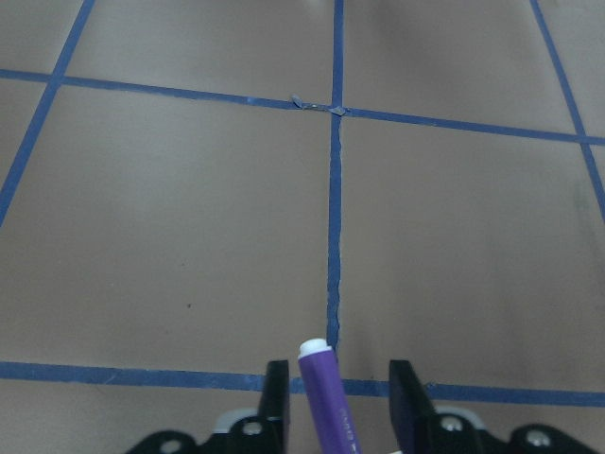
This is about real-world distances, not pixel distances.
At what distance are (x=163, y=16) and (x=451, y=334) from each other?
389 millimetres

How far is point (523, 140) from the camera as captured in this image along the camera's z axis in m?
0.412

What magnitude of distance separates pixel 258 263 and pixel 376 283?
0.290 ft

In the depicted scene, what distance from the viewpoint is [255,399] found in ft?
0.910

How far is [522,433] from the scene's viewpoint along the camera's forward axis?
10.6cm

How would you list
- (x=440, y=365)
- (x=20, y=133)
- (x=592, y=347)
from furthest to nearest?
(x=20, y=133) → (x=592, y=347) → (x=440, y=365)

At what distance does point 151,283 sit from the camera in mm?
303

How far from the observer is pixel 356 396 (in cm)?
28.6

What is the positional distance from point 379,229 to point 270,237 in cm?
8.7

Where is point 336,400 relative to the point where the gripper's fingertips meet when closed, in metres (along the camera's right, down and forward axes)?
(0.000, 0.010, 0.013)

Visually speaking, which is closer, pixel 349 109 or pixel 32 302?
pixel 32 302

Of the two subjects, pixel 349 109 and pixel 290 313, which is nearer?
pixel 290 313

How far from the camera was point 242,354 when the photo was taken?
0.289m

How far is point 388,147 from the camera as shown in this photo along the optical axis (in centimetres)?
38.7

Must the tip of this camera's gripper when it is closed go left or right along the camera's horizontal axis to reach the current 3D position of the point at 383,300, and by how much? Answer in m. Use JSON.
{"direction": "right", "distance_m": 0.045}

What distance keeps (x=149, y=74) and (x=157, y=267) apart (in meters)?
0.187

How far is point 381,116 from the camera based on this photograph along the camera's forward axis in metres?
0.403

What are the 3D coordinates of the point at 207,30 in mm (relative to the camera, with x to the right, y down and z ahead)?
(-95, -192, 425)

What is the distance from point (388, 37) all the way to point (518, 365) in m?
0.335

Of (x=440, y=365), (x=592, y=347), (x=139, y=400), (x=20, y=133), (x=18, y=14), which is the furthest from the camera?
(x=18, y=14)

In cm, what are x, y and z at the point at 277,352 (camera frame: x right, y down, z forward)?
(-1.8, 8.3, 29.3)

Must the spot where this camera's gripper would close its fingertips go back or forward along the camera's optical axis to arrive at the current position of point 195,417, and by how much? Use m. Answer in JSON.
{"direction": "forward", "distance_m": 0.108}

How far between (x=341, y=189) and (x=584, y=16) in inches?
16.04

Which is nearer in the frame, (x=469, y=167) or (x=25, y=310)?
(x=25, y=310)

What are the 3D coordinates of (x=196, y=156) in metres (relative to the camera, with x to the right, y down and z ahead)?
(-0.089, -0.059, 0.357)

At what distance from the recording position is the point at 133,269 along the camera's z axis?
0.306 m

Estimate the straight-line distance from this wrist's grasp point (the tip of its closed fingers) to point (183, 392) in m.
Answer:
0.151
